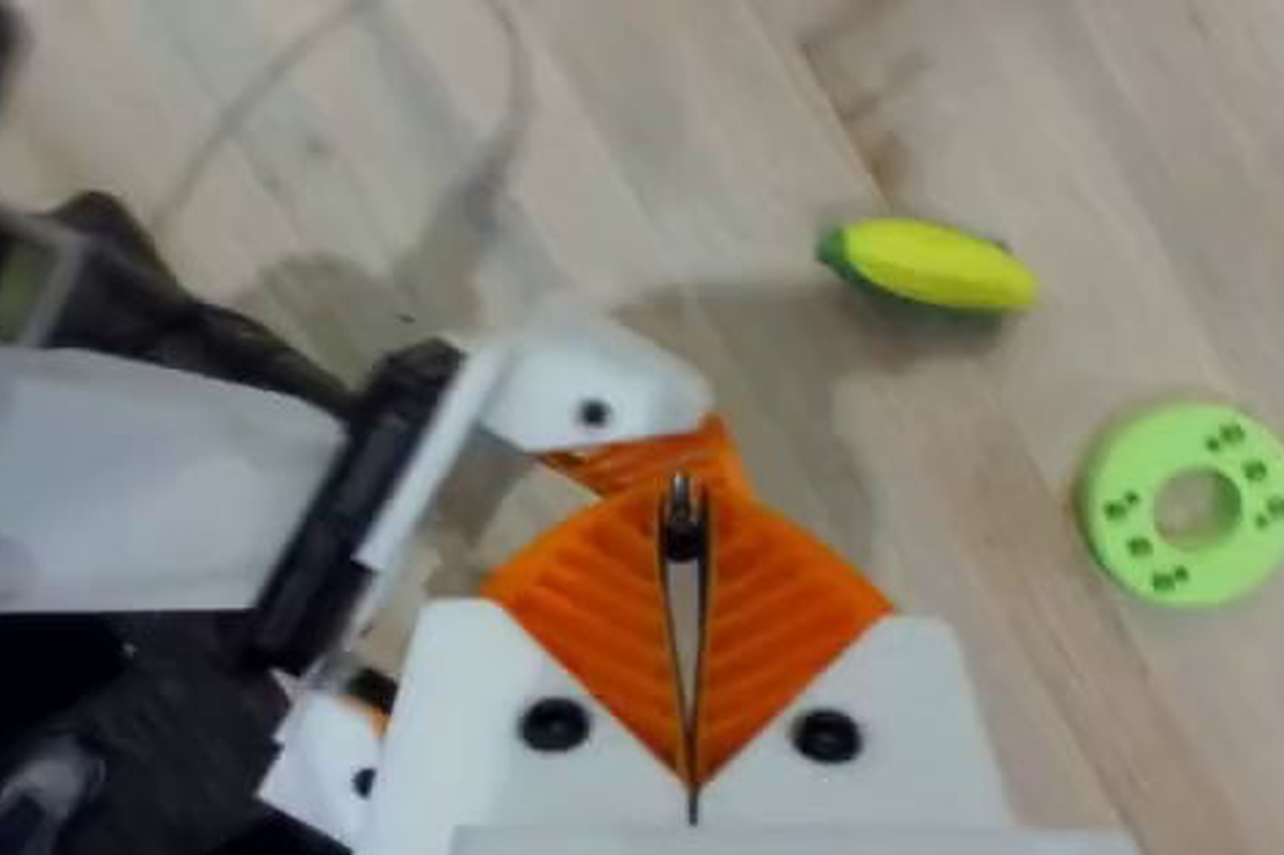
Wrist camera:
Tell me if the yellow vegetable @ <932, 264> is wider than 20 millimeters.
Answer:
yes
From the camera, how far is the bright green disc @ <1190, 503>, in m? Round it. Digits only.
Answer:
0.45
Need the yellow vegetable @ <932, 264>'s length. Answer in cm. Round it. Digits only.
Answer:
9
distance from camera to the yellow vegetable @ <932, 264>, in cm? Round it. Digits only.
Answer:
41
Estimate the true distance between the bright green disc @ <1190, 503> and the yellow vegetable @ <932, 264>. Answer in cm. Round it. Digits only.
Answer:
17
